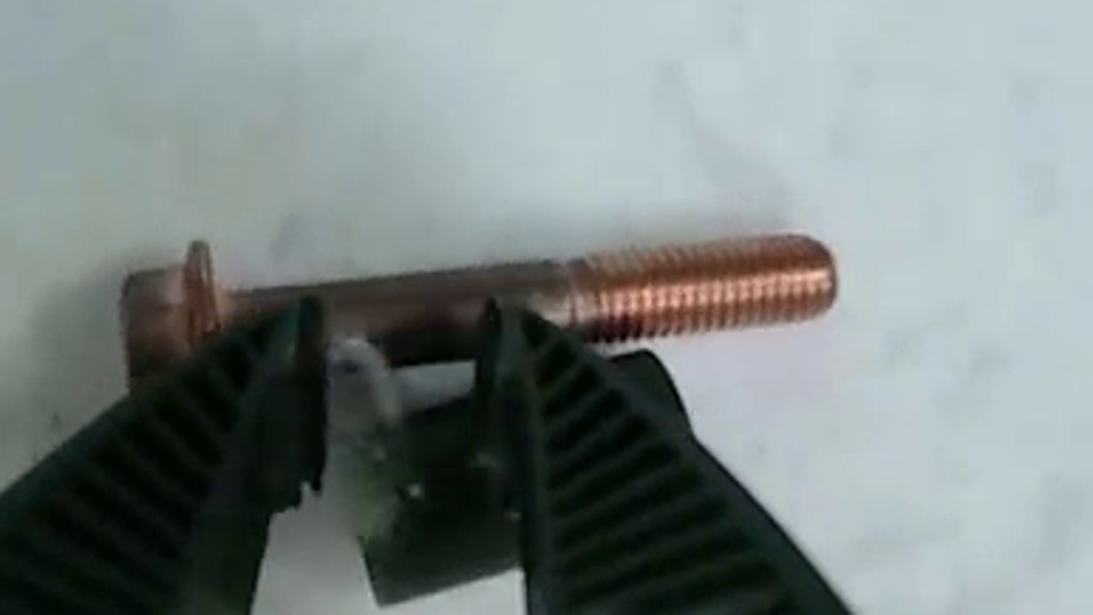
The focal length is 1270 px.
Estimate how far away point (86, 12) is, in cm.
13.5
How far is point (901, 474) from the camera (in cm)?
13.1
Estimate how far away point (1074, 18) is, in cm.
14.2
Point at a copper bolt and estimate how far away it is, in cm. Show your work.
Position in the image: (780, 279)
Edges: (121, 314), (834, 271)
Apparent span = sqrt((834 - 121)^2 + (314 - 271)^2) = 714 px
Physical span: about 7.0 cm
Distance from the camera = focal length * physical span / apparent span = 1270 * 7.0 / 714 = 12.5 cm
